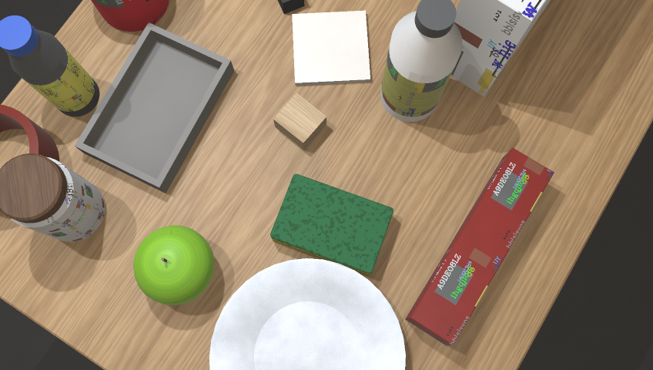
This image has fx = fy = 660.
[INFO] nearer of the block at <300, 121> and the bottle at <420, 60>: the bottle
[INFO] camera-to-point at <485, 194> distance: 600 mm
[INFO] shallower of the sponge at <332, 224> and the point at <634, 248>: the sponge at <332, 224>
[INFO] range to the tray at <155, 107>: 658 mm
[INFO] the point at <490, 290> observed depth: 618 mm
